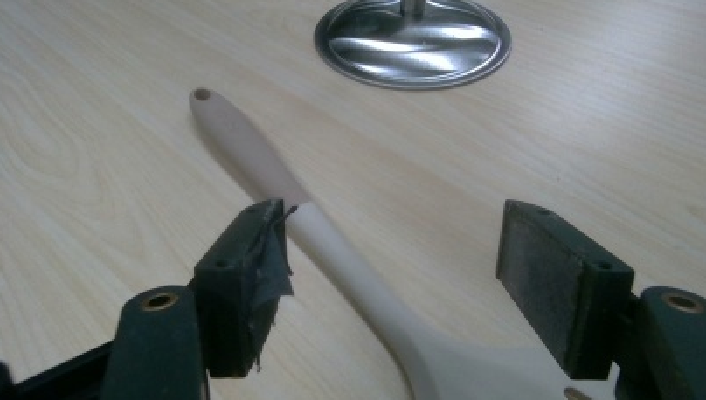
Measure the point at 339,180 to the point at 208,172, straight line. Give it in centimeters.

7.1 cm

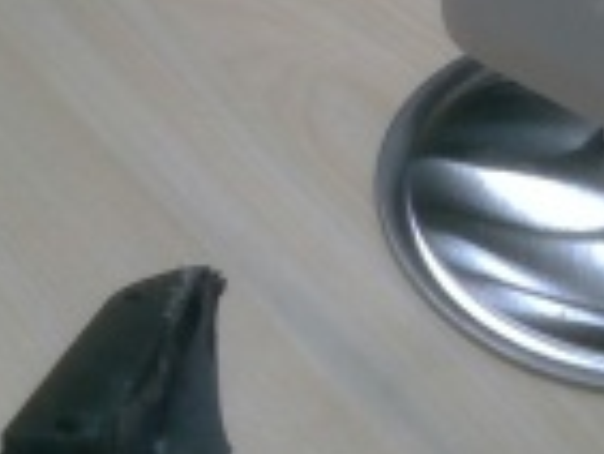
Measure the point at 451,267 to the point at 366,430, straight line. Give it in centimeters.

5.3 cm

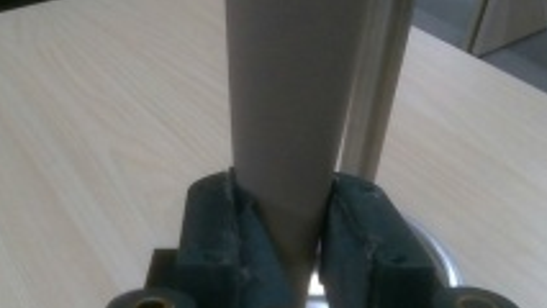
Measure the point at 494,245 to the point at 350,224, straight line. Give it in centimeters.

30.9 cm

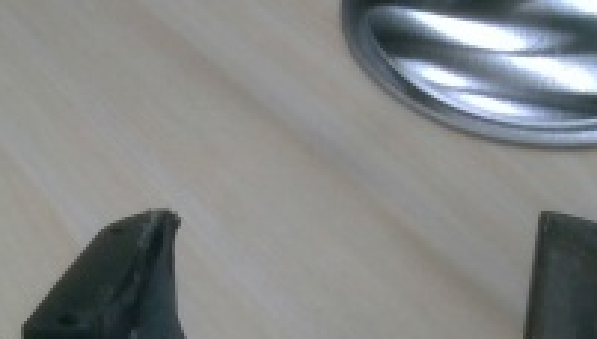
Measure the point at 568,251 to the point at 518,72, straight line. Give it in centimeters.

15.4 cm

